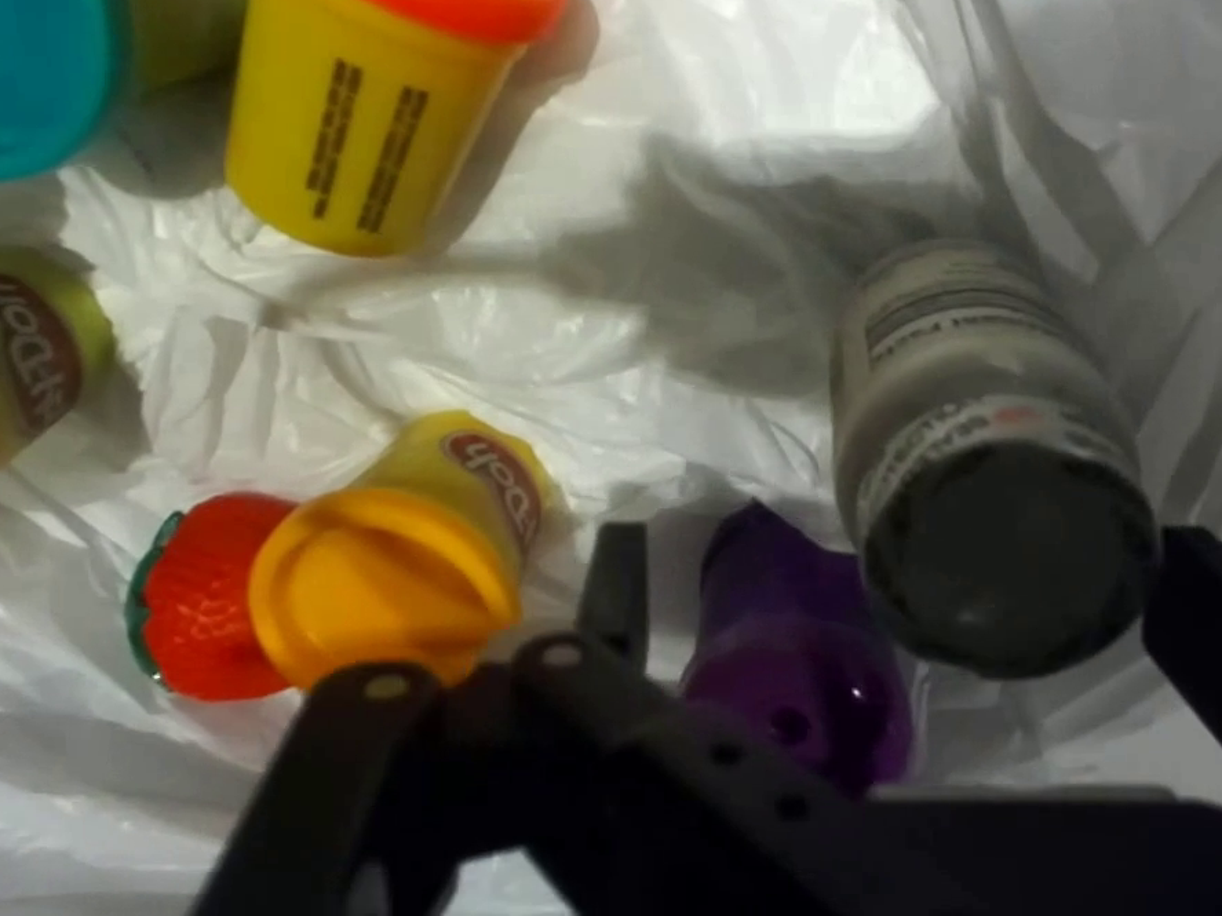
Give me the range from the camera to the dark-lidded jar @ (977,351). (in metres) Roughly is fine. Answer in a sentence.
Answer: The dark-lidded jar @ (977,351) sits 0.15 metres from the camera.
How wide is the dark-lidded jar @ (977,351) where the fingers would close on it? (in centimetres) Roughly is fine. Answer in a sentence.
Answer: A grasp on the dark-lidded jar @ (977,351) requires a jaw opening of about 4 centimetres.
